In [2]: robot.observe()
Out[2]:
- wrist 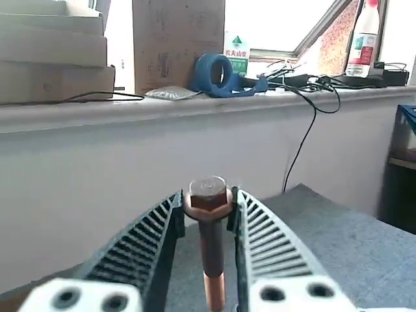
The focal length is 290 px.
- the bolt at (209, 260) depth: 4.6 inches.
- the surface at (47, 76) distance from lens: 14.5 inches.
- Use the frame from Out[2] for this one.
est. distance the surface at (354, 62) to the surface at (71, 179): 30.3 inches.
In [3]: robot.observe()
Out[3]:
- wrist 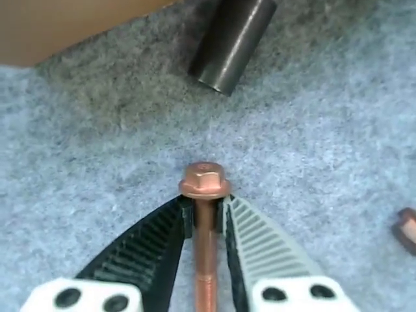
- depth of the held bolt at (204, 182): 4.3 inches.
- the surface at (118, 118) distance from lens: 4.5 inches.
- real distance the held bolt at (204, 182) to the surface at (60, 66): 2.8 inches.
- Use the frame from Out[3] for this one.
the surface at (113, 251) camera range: 3.5 inches.
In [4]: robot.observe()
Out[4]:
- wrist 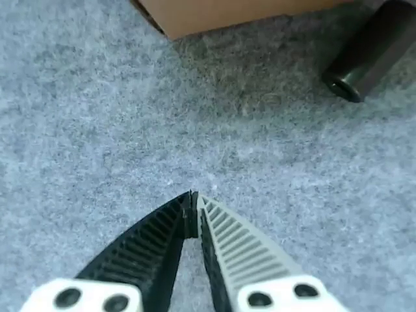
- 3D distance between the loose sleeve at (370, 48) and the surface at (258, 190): 2.6 inches.
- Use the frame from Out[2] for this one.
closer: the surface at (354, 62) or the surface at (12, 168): The surface at (12, 168).
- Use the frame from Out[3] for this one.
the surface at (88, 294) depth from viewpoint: 2.8 inches.
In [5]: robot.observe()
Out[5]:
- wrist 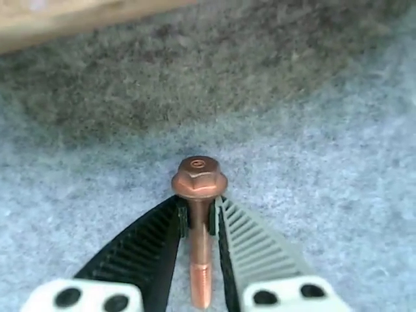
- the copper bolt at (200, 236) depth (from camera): 4.5 inches.
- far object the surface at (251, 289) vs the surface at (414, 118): The surface at (414, 118).
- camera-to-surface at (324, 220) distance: 4.7 inches.
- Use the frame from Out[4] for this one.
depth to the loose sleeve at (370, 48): 4.0 inches.
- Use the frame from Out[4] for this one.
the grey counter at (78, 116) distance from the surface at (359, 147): 4.7 inches.
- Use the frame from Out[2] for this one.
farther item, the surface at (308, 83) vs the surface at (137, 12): The surface at (308, 83).
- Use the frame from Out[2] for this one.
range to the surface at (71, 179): 17.3 inches.
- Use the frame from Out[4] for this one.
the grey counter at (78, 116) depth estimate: 5.1 inches.
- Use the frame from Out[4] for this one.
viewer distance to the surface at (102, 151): 5.1 inches.
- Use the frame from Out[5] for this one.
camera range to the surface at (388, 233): 4.8 inches.
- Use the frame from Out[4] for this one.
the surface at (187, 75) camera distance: 4.8 inches.
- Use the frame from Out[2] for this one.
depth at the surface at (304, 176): 30.4 inches.
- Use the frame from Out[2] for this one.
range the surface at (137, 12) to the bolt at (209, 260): 17.1 inches.
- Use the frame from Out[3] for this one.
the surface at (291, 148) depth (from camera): 4.5 inches.
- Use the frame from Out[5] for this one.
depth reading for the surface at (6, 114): 4.1 inches.
